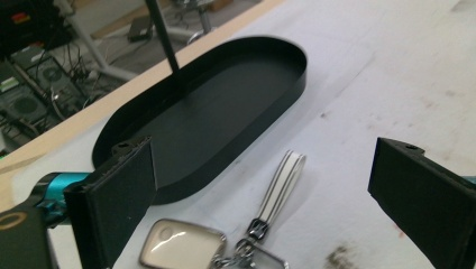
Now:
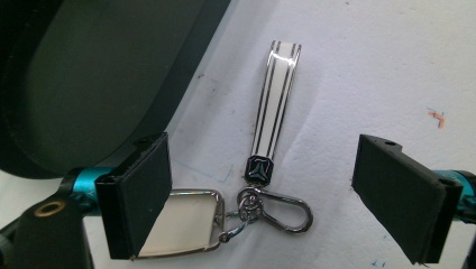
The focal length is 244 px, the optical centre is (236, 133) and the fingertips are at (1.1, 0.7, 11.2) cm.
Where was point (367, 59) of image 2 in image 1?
[352, 178]
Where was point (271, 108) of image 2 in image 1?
[276, 189]
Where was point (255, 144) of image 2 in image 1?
[260, 211]
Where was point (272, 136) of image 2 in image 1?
[273, 208]
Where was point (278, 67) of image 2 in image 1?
[287, 165]
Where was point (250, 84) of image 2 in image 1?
[268, 174]
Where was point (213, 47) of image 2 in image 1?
[251, 147]
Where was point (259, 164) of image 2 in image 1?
[259, 225]
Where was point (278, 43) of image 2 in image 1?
[291, 152]
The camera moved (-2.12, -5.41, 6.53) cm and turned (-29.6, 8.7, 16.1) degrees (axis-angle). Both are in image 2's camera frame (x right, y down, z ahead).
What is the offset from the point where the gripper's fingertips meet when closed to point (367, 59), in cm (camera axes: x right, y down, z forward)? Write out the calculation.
Match in image 1: (352, 178)
Lens distortion: small
With the camera's turn undone = (352, 178) rotated by (29.6, -8.7, -16.1) degrees = (305, 21)
Parallax in x = 305 − 367 = -62 px
Pixels from centre = 305 − 236 = 69 px
Depth = (focal length × move right − pixels from centre × move ahead) / parallax = (244 × (-2.12) − 69 × 6.53) / (-62) = (-517.28 − 450.57) / (-62) = -967.85 / (-62) = 15.6 cm
Right of the camera = (x − centre x) × depth / focal length = (367 − 236) × 15.6 / 244 = 8.4 cm
Down from the camera = (y − centre y) × depth / focal length = (59 − 133) × 15.6 / 244 = -4.7 cm
Offset = (right, down, depth) − fingertips = (8.4, -4.7, 15.6) − (1.1, 0.7, 11.2) = (7.3, -5.4, 4.4) cm
Between the fingers? no
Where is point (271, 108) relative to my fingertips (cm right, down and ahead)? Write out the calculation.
Match in image 1: (276, 189)
Lens distortion: small
With the camera's turn undone = (276, 189) rotated by (29.6, -8.7, -16.1) degrees = (235, 53)
Parallax in y = 53 − 108 = -55 px
Pixels from centre = 53 − 133 = -80 px
Depth = (focal length × move down − pixels from centre × move ahead) / parallax = (244 × (-5.41) − (-80) × 6.53) / (-55) = (-1320.04 − (-522.4)) / (-55) = -797.64 / (-55) = 14.5 cm
Right of the camera = (x − centre x) × depth / focal length = (271 − 236) × 14.5 / 244 = 2.1 cm
Down from the camera = (y − centre y) × depth / focal length = (108 − 133) × 14.5 / 244 = -1.5 cm
Offset = (right, down, depth) − fingertips = (2.1, -1.5, 14.5) − (1.1, 0.7, 11.2) = (1.0, -2.2, 3.3) cm
Between the fingers? no
